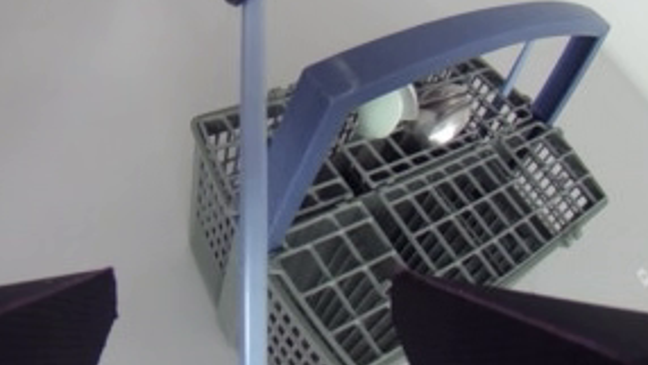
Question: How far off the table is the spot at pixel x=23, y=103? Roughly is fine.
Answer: Approximately 0 millimetres.

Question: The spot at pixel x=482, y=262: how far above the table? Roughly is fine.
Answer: Approximately 122 millimetres.

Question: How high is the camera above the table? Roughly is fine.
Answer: Approximately 308 millimetres.

